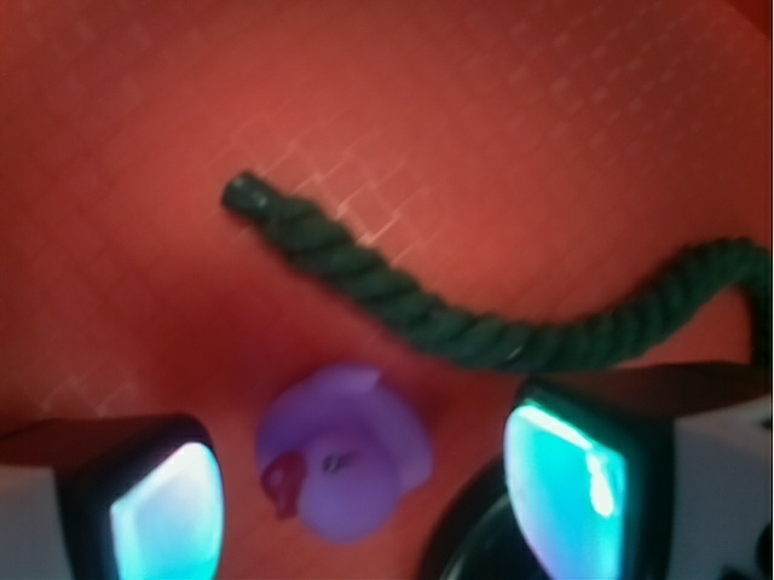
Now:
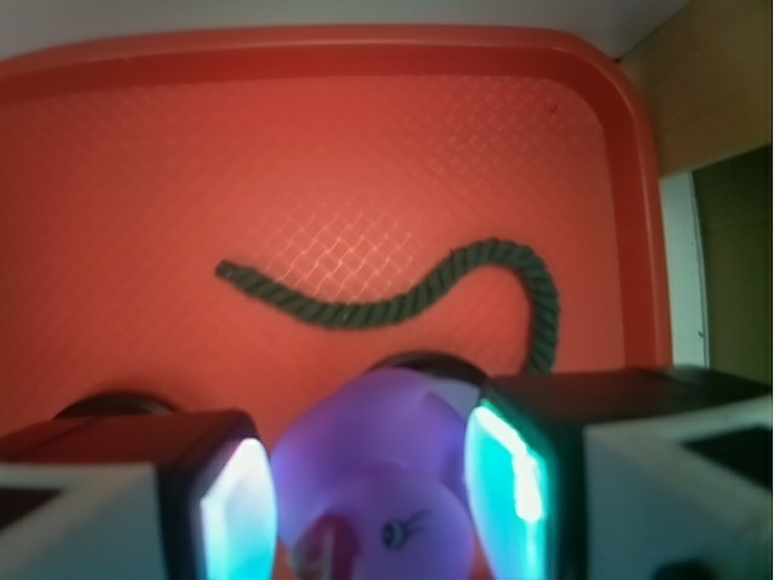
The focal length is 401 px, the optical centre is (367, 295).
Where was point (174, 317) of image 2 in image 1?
[112, 286]
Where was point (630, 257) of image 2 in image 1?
out of view
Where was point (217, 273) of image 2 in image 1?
[233, 202]
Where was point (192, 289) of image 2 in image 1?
[163, 229]
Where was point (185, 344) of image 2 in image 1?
[129, 352]
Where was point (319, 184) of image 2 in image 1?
[476, 59]
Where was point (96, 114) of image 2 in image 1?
out of view
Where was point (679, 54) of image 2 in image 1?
out of view
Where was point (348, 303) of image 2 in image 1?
[491, 314]
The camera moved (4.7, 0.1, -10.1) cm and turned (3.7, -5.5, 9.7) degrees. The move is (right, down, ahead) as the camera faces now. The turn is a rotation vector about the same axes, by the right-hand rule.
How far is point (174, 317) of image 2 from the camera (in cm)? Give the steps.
Match in image 1: (112, 286)
Lens distortion: too large to triangulate
Depth ≈ 18.4 cm
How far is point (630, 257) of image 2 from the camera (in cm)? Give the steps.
Match in image 1: out of view, so can't triangulate
Depth ≈ 19.8 cm
